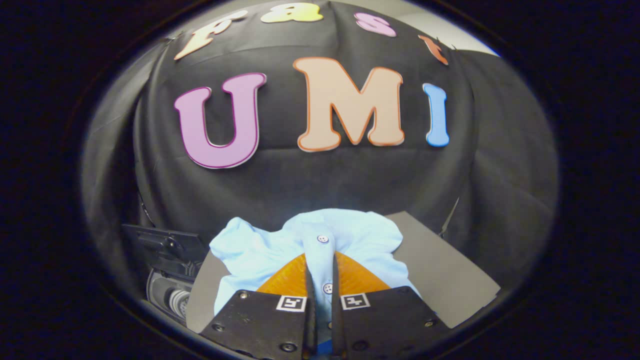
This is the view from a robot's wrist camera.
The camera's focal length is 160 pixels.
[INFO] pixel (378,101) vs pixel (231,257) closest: Pixel (231,257).
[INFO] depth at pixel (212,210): 46 centimeters.
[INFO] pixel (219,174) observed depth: 42 centimeters.
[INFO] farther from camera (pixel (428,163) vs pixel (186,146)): Pixel (428,163).
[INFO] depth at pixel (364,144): 45 centimeters.
